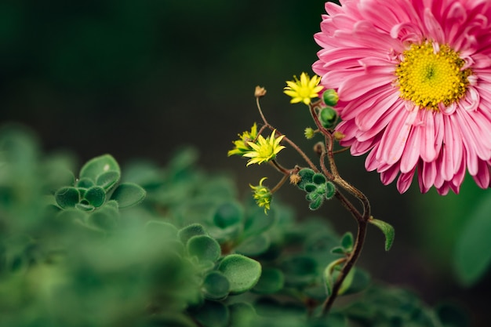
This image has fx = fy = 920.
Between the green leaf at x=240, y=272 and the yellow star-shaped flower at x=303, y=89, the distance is 2 inches.
